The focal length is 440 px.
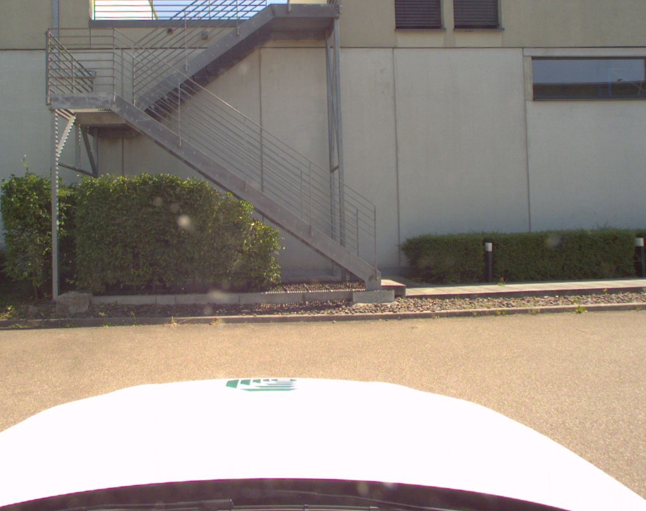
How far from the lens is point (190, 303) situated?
6673 mm

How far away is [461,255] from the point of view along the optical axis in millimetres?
8667

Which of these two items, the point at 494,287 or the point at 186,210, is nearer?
the point at 186,210

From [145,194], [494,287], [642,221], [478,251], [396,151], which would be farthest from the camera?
[642,221]

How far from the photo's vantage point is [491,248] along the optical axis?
886 cm

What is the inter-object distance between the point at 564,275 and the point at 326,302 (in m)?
4.89

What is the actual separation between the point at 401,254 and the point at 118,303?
5822 millimetres

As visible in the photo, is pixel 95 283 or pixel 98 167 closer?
pixel 95 283

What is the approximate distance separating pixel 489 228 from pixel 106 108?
804cm

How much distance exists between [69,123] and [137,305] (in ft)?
14.6

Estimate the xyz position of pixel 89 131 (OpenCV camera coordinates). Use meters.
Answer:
(-4.64, -2.39, 7.84)

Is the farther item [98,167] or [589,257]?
[589,257]

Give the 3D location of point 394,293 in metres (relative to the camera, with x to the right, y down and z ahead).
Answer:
(1.08, 0.59, 7.50)

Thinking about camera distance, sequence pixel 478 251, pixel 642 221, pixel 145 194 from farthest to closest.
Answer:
pixel 642 221
pixel 478 251
pixel 145 194

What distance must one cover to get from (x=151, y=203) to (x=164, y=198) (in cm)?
21

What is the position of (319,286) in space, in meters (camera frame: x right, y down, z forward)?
(-0.12, 0.49, 7.36)

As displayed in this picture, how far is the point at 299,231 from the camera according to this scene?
6.95 metres

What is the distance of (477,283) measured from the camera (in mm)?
8452

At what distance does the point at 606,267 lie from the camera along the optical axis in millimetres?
9186

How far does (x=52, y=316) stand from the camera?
233 inches

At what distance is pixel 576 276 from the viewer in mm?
9128

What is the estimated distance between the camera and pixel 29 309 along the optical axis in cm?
604

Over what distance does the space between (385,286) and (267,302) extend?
1913 mm
